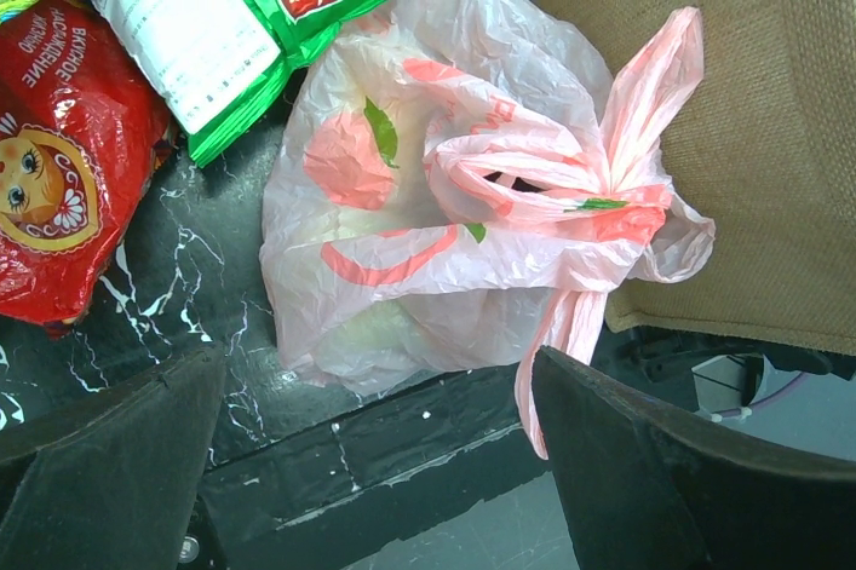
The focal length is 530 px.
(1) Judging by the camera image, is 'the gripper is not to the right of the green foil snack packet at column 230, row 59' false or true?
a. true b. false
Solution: b. false
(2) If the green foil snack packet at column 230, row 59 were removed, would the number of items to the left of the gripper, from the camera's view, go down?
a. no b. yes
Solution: b. yes
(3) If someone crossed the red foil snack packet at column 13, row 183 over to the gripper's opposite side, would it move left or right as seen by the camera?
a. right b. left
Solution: a. right
